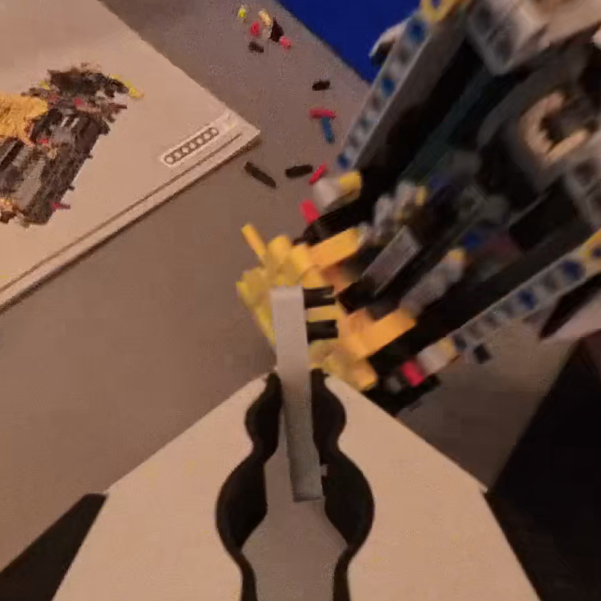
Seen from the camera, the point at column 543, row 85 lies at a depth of 16 cm.
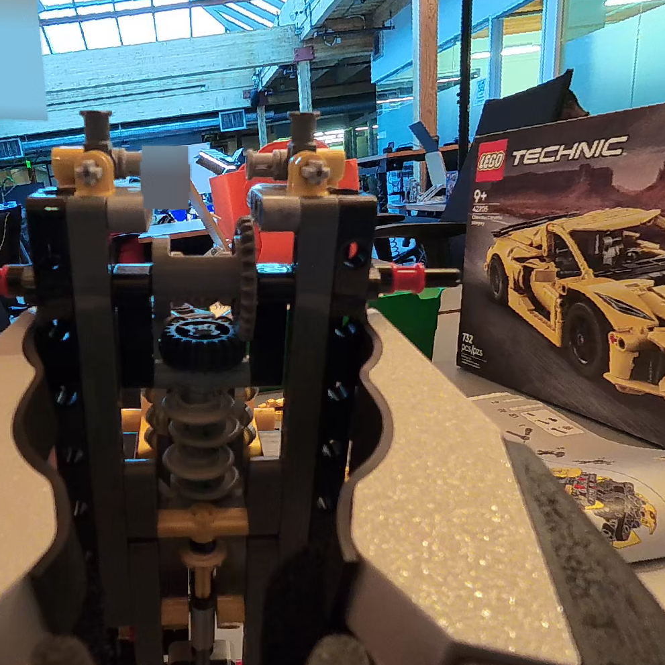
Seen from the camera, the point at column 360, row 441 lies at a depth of 11 cm.
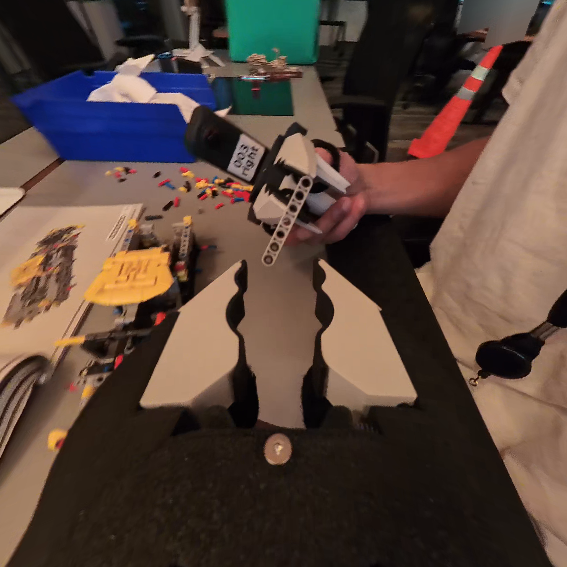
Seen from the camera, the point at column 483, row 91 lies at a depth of 291 cm.
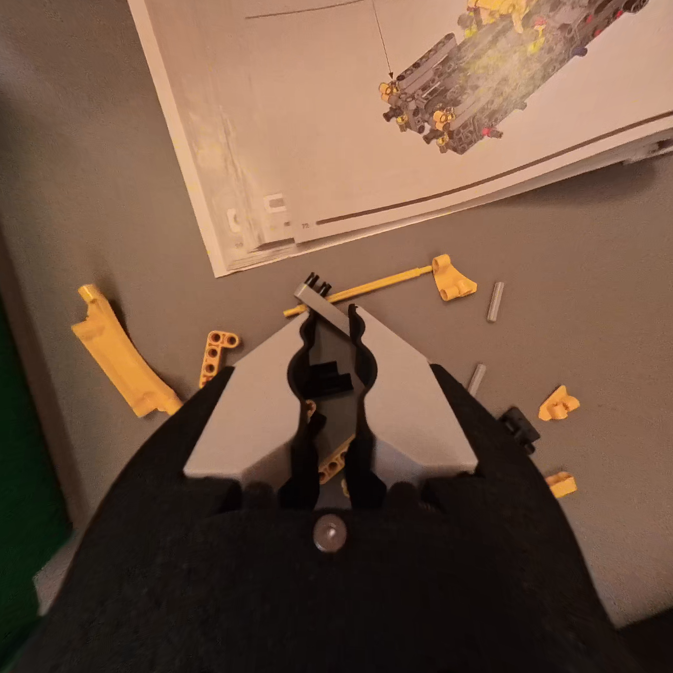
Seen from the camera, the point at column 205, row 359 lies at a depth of 15 cm.
